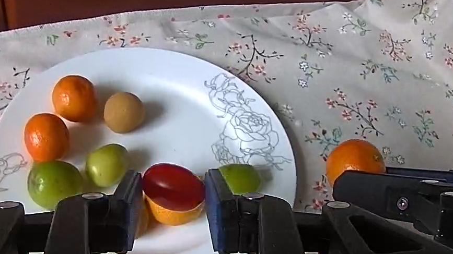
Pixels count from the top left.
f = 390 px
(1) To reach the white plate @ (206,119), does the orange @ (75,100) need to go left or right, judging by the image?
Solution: right
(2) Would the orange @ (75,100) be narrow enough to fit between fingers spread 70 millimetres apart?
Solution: yes
